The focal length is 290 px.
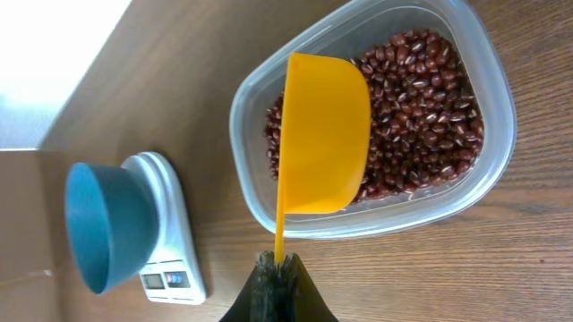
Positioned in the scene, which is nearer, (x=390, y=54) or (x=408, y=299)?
(x=390, y=54)

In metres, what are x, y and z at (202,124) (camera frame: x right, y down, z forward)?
(-0.103, -0.045, 0.368)

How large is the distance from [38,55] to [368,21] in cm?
67.0

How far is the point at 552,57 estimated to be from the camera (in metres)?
0.157

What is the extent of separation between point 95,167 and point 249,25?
0.246 m

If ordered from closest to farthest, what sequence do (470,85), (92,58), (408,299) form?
(470,85)
(408,299)
(92,58)

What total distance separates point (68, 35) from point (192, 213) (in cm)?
42.6

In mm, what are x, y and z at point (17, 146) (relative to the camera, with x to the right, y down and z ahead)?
(-881, -47, 952)

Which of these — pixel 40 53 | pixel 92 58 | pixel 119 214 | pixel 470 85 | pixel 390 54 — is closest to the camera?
pixel 470 85

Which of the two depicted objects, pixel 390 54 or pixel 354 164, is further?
pixel 390 54

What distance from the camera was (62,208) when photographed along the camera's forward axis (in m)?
0.841

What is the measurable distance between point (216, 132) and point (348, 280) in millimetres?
219

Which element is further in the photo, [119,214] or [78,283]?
[78,283]

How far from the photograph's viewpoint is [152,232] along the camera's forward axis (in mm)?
365

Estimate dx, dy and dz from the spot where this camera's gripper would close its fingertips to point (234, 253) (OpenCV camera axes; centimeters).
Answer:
(-5.8, 7.4, 24.4)

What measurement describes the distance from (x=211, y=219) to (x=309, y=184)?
288 mm

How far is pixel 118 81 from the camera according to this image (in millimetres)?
533

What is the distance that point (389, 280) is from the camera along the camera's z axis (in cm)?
22.1

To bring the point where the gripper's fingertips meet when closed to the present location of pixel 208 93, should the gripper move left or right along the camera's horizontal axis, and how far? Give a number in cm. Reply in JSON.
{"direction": "left", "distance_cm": 9.3}

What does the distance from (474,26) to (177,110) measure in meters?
0.366

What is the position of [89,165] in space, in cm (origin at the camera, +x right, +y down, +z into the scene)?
(-23.5, 0.6, 34.9)

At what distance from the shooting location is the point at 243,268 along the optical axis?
1.083 feet

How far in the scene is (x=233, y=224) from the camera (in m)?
0.338

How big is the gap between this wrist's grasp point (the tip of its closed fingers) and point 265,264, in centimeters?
1.5

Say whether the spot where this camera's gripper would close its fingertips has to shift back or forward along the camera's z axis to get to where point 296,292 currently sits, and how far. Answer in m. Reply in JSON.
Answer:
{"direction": "back", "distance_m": 0.029}

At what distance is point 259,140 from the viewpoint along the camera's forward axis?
222 mm

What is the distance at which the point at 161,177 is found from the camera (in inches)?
15.22
